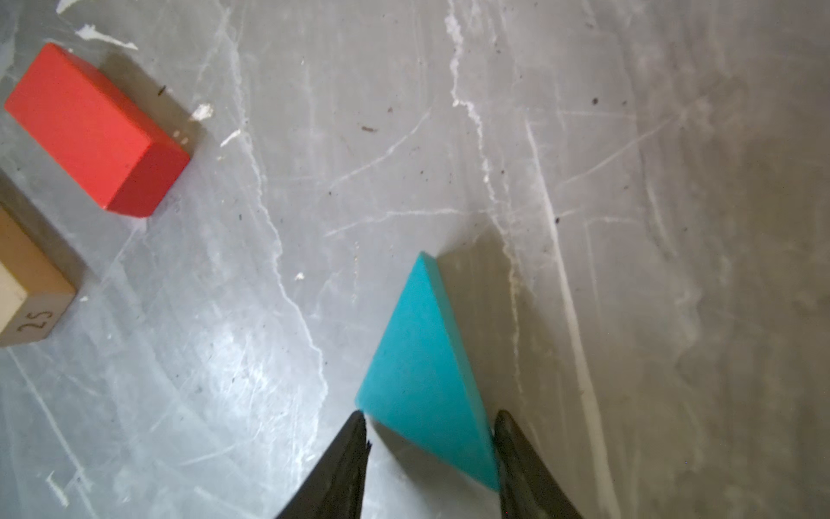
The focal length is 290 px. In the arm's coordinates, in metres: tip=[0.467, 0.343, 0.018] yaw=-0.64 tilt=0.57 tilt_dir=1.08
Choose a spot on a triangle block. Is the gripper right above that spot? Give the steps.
Triangle block: pixel (422, 359)
Going straight down, the gripper lands at: (419, 425)
Gap right in the picture ~ 0.002 m
Gap up in the picture ~ 0.021 m
Picture right, in the arm's axes = (cos(yaw), sin(yaw)) = (cos(-0.64), sin(-0.64)) = (0.802, -0.597)
Picture up, in the arm's axes = (-sin(yaw), cos(yaw)) = (0.597, 0.802)
Move = gap right * picture right + gap up * picture up = 0.002 * (0.802, -0.597) + 0.021 * (0.597, 0.802) = (0.014, 0.016) m
Target = tip + move = (0.467, 0.343) + (0.014, 0.016) = (0.481, 0.359) m
Distance to move = sqrt(0.014**2 + 0.016**2) = 0.021 m
Lined up (within 0.02 m)? 0.021 >= 0.02, so no
